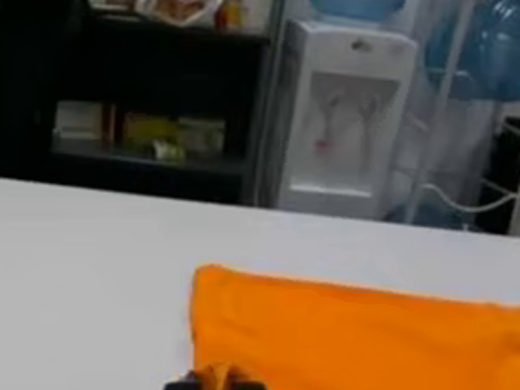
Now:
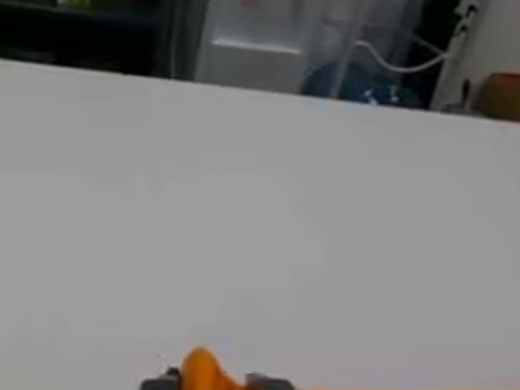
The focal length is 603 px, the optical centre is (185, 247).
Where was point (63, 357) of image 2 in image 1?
[156, 359]
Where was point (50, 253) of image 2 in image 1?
[150, 305]
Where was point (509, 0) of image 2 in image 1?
out of view
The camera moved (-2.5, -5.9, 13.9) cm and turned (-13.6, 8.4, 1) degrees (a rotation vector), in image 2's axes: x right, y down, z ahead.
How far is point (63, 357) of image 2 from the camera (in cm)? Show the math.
In image 1: (156, 359)
Lens distortion: small
Without the rotation = (156, 359) rotated by (13.6, -8.4, -1) degrees = (68, 216)
Disparity in y = 216 - 357 = -141 px
Pixels from centre = 216 - 247 = -31 px
Depth = (focal length × move down - pixels from centre × move ahead) / disparity = (603 × (-5.9) - (-31) × 13.9) / (-141) = (-3557.7 - (-430.9)) / (-141) = -3126.8 / (-141) = 22.2 cm
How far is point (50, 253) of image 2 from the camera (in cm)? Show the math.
In image 1: (150, 305)
Lens distortion: small
Without the rotation = (150, 305) rotated by (13.6, -8.4, -1) degrees = (59, 162)
Disparity in y = 162 - 253 = -91 px
Pixels from centre = 162 - 247 = -85 px
Depth = (focal length × move down - pixels from centre × move ahead) / disparity = (603 × (-5.9) - (-85) × 13.9) / (-91) = (-3557.7 - (-1181.5)) / (-91) = -2376.2 / (-91) = 26.1 cm
